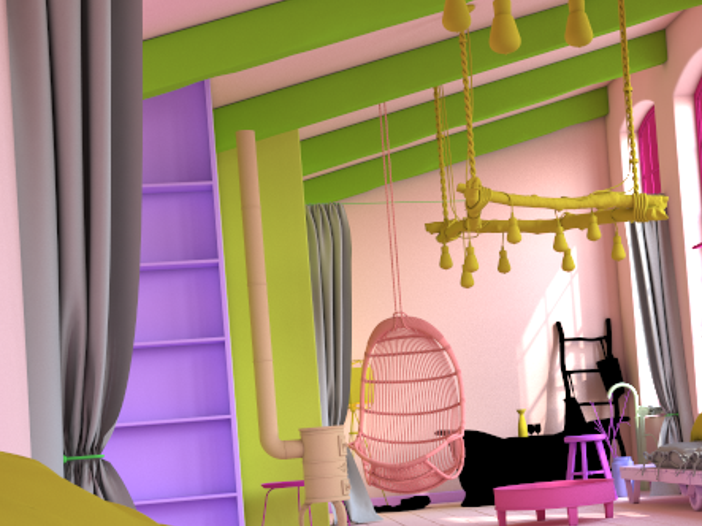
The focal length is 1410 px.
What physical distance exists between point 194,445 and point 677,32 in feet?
19.6

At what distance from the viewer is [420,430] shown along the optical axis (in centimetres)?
1407

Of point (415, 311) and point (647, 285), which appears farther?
point (415, 311)

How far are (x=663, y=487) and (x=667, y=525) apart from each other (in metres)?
3.30

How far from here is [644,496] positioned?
1218 cm

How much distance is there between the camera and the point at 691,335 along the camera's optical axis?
39.8 feet

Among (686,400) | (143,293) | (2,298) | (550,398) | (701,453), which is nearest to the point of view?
(2,298)

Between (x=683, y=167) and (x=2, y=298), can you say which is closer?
(x=2, y=298)

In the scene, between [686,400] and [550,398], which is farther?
[550,398]

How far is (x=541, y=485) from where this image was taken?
10420 mm

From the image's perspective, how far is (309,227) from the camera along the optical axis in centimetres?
1237

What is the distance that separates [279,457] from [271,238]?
2182 millimetres

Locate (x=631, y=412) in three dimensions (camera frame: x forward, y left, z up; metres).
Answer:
(14.16, -2.87, -1.52)

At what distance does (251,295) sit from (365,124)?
3.17 metres

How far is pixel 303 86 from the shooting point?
10.1m

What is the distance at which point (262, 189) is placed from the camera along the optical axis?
36.0 feet

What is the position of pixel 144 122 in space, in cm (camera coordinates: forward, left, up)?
(898, 124, 84)

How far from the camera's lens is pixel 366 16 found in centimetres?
810

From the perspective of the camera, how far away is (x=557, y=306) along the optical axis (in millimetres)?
14339

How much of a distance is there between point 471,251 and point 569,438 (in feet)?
10.1

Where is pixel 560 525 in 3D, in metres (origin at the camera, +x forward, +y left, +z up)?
(9.76, -1.47, -1.85)

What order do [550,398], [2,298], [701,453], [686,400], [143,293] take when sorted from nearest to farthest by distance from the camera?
[2,298] < [143,293] < [701,453] < [686,400] < [550,398]

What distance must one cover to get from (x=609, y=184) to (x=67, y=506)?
13.7 meters
